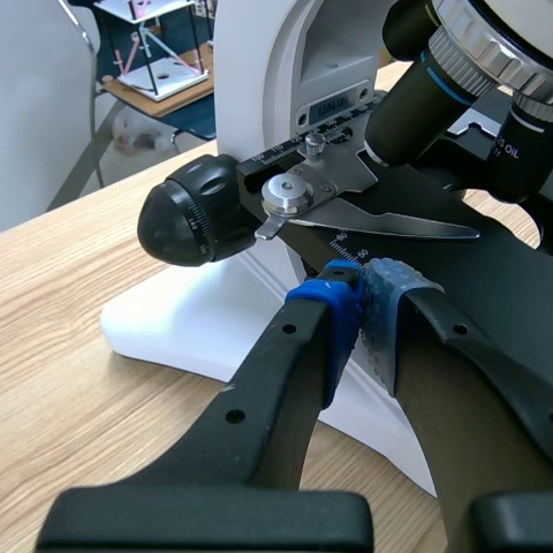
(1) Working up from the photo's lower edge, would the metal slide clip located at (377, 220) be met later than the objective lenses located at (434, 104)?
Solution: no
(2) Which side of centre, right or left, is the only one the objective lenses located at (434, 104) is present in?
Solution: right
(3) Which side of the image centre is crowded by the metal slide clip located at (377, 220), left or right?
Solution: right
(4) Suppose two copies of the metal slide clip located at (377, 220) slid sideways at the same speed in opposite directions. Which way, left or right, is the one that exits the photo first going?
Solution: right
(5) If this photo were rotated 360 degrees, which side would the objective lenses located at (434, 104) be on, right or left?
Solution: right
